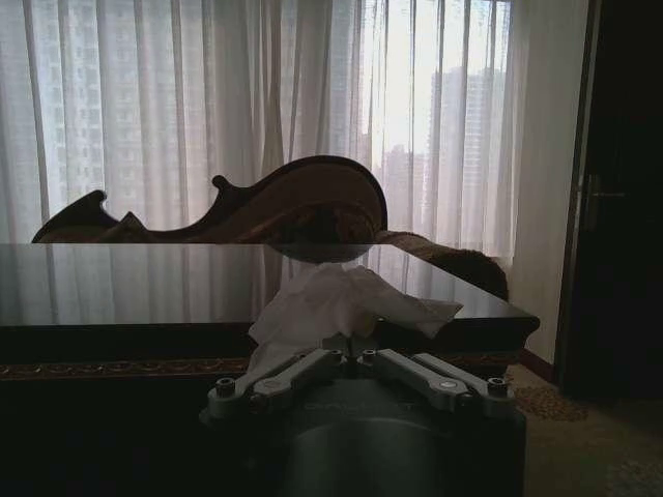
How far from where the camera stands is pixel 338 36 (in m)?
2.439

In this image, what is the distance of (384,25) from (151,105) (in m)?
1.474

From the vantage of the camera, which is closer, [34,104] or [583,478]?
[583,478]

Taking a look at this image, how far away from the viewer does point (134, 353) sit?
0.983 feet

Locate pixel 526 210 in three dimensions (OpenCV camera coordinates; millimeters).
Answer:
(1051, -213, 2123)

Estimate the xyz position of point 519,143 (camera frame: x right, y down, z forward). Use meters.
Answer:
(1.265, -0.710, 2.649)

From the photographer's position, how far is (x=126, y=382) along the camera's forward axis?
301 millimetres

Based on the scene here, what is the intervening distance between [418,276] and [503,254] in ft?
8.275

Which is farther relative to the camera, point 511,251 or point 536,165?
point 511,251

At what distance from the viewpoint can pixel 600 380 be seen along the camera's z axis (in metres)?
1.797

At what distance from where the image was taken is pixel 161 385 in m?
0.304

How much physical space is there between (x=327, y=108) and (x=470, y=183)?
3.434ft

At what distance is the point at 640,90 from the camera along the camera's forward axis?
5.270 feet

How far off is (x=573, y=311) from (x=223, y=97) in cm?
215.0

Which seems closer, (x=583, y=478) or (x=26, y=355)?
(x=26, y=355)

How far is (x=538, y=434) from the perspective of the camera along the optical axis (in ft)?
5.018

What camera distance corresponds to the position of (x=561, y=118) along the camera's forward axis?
1834mm

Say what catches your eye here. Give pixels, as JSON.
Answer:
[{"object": "white paper wad", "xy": [342, 304]}]
